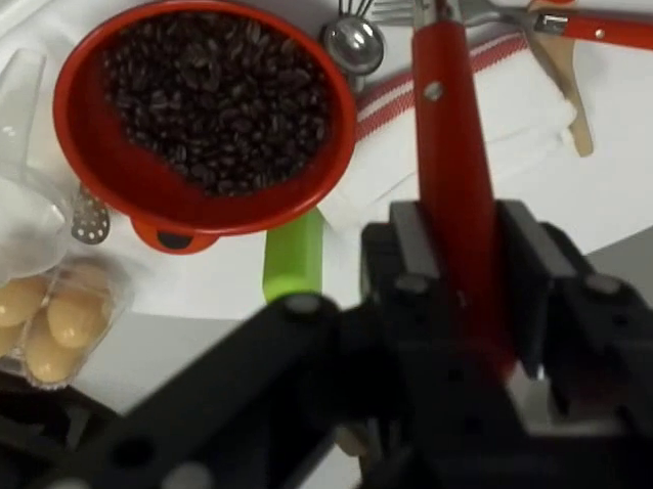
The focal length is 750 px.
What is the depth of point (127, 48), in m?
0.406
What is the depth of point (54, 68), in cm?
44.1
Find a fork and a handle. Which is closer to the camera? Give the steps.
Fork: at (651, 36), depth ≈ 41.5 cm
Handle: at (455, 189), depth ≈ 16.0 cm
Compare the depths: 16.0 < 41.5
Closer to the camera: handle
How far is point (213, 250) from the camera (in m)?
0.548
